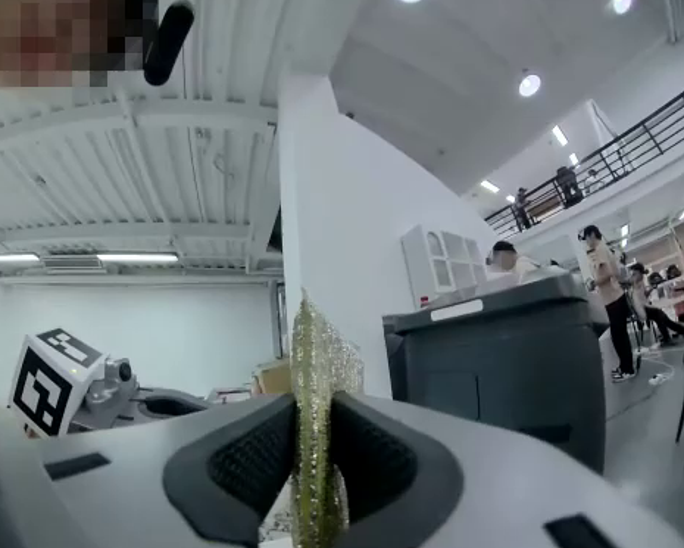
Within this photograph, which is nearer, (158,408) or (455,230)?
(158,408)

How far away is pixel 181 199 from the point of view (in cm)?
206.6

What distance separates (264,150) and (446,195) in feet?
7.694

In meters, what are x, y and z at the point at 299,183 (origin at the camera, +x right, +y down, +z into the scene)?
(-0.133, -0.294, 0.685)

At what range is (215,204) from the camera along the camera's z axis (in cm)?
229.7

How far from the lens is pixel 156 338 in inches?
117.40

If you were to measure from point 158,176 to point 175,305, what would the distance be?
8.394ft

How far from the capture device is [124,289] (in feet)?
9.610

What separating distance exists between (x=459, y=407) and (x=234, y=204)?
2692mm

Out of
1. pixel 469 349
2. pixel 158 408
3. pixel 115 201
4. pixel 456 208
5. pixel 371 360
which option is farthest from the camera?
pixel 456 208

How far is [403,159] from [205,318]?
401.2 centimetres

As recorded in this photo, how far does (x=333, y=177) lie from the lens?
761mm

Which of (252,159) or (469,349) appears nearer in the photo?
(469,349)

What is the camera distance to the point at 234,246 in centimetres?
312.4

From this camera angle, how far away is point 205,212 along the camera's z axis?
93.89 inches

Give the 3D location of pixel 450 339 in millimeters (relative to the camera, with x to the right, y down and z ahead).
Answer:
(277, 162, 529)

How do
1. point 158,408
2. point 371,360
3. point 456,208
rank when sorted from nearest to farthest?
point 158,408 < point 371,360 < point 456,208

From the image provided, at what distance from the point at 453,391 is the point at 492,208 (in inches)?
235.80

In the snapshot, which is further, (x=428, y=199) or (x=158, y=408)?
(x=428, y=199)

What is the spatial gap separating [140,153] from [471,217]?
3.766 metres

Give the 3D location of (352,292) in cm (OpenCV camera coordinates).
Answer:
(3.0, 5.3, 64.0)

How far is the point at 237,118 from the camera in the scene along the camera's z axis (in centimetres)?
123.1

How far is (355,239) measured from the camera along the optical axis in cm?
71.0
